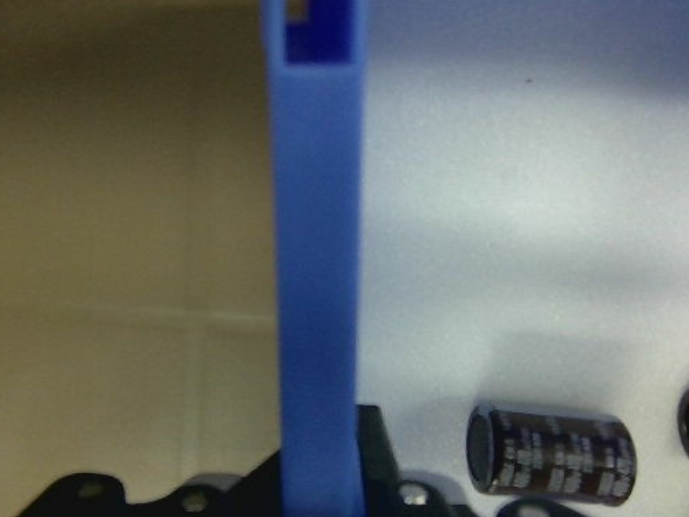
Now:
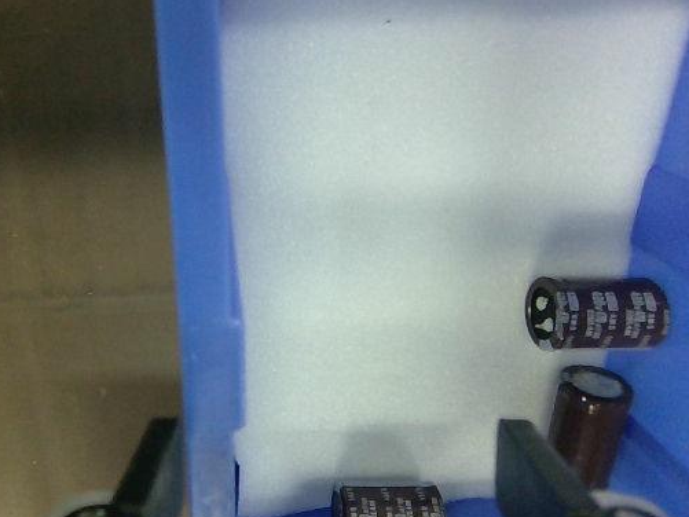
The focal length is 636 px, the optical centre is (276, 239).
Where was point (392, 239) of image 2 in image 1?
out of view
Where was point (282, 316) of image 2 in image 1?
out of view
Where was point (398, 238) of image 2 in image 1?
out of view
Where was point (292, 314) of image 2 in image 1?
out of view
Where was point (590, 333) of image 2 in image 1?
out of view
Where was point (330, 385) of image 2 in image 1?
out of view
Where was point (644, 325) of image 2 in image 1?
out of view
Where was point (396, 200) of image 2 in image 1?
out of view
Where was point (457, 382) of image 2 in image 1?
out of view
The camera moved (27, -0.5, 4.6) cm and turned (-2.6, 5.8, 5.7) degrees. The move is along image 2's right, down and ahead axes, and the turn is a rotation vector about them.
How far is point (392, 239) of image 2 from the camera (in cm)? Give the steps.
In image 1: out of view, so can't triangulate
Estimated depth: about 27.9 cm
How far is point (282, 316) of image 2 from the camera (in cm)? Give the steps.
In image 1: out of view, so can't triangulate
Estimated depth: about 28.8 cm
